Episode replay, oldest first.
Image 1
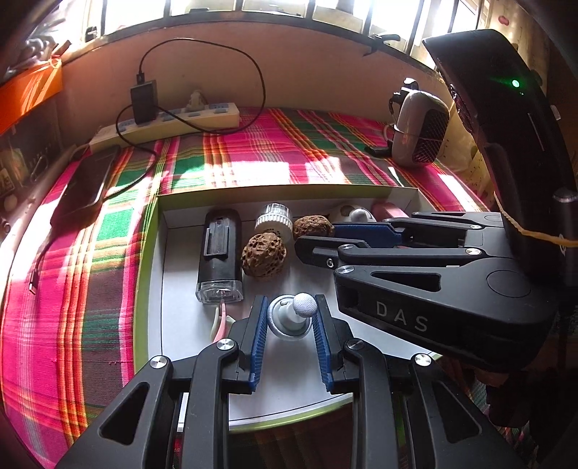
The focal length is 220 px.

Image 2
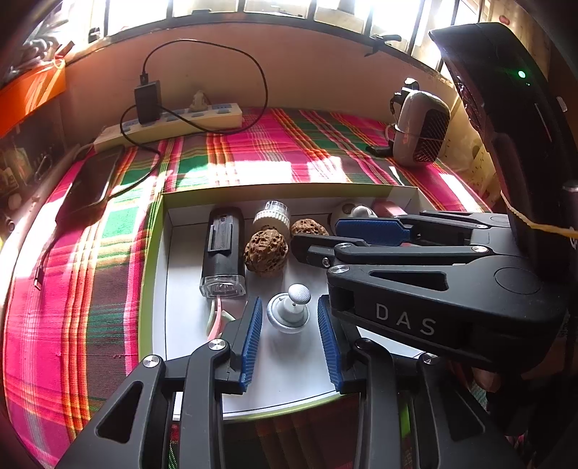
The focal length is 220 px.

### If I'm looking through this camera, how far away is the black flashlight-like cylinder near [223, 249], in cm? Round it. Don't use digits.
thirteen centimetres

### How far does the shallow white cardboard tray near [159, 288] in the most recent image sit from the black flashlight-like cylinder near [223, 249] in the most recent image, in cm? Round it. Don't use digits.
five centimetres

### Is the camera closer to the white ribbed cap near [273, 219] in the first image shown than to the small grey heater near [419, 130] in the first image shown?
yes

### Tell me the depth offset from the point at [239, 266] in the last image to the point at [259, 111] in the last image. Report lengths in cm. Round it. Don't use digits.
twenty-five centimetres

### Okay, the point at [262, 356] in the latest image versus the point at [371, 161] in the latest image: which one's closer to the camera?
the point at [262, 356] in the latest image

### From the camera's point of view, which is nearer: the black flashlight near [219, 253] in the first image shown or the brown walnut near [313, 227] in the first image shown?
the black flashlight

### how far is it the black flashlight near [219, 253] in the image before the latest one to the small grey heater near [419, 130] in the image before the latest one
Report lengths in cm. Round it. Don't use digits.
thirty-two centimetres

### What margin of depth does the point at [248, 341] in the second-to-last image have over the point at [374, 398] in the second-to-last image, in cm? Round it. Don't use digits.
three centimetres

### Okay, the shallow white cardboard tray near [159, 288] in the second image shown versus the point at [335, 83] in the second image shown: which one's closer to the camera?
the shallow white cardboard tray near [159, 288] in the second image shown

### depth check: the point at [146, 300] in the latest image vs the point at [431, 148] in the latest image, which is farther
the point at [431, 148] in the latest image

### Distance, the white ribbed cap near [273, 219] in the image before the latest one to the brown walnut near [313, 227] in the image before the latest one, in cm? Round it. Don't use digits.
three centimetres

